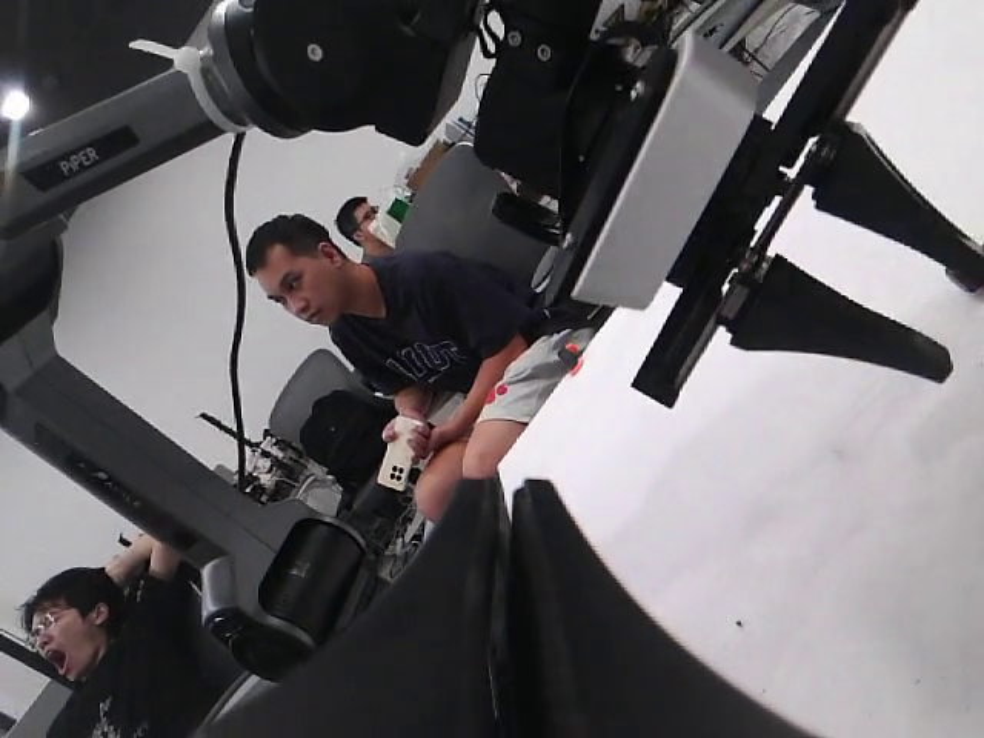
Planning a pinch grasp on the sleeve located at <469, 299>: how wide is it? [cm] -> 18.8 cm
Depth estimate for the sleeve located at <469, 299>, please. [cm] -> 184.2 cm
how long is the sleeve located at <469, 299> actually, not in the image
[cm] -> 28.9 cm
